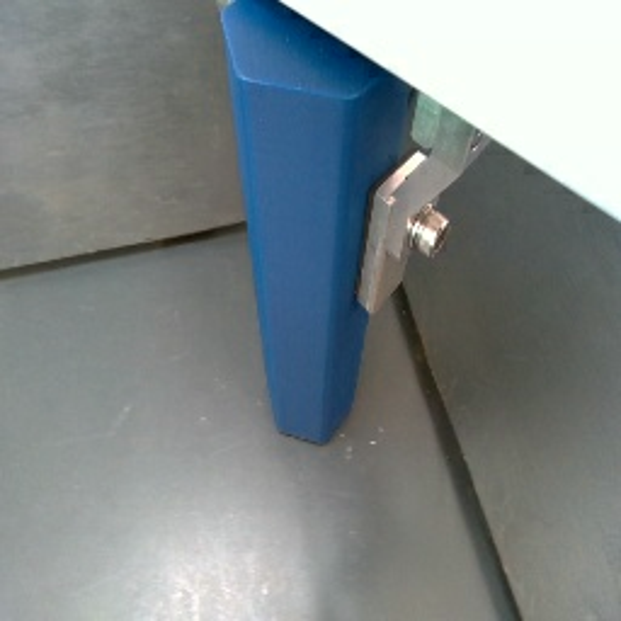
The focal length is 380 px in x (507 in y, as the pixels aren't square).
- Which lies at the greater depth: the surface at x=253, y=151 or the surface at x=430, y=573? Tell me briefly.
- My answer is the surface at x=430, y=573.
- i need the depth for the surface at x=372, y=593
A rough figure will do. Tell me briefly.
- It's about 176 millimeters away.
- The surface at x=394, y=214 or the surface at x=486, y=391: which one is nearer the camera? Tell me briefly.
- The surface at x=394, y=214 is in front.
